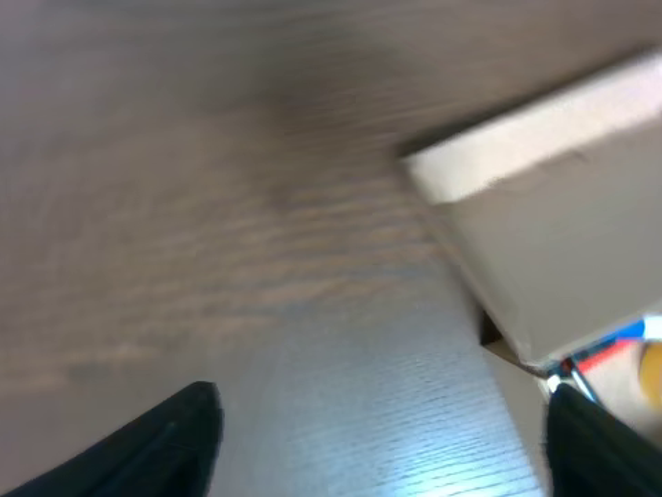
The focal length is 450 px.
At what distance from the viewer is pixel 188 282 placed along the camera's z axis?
0.31 m

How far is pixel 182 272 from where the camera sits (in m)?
0.31

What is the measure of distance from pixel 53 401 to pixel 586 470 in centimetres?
33.1

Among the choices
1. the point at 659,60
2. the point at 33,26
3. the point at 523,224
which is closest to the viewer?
the point at 523,224

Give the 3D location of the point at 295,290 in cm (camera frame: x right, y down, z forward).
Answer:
(-2.3, 2.8, 30.0)

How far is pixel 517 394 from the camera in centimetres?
28.1

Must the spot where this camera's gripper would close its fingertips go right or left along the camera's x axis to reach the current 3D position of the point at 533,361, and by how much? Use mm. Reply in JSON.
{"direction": "right", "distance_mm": 80}

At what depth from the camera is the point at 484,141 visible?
10.99 inches

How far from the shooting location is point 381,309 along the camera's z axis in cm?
29.4

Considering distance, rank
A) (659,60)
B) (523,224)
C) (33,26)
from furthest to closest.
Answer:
1. (33,26)
2. (659,60)
3. (523,224)

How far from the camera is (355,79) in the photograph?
12.11 inches

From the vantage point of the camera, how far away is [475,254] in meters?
0.25

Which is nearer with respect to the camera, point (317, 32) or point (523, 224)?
point (523, 224)

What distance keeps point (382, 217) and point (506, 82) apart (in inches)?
5.04

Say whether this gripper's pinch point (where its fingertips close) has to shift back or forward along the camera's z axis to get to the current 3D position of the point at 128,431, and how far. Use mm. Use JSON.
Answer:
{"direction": "back", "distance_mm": 21}

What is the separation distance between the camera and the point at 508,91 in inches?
11.73

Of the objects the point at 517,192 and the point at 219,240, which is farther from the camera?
the point at 219,240

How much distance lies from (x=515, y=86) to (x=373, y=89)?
0.323 feet

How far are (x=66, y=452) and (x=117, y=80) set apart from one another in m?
0.25

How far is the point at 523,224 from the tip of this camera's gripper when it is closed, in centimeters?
19.7

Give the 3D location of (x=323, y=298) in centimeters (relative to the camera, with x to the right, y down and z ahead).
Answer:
(-0.4, 3.3, 29.8)

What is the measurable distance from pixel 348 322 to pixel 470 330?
8.1 cm

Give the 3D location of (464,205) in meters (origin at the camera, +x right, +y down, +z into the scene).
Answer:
(0.089, -0.029, 0.294)

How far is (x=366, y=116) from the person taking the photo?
305 mm

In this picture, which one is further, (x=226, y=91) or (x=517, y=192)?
(x=226, y=91)

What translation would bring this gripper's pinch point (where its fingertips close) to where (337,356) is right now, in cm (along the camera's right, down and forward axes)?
(-0.4, 3.7, 19.9)

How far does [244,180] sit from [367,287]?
0.360ft
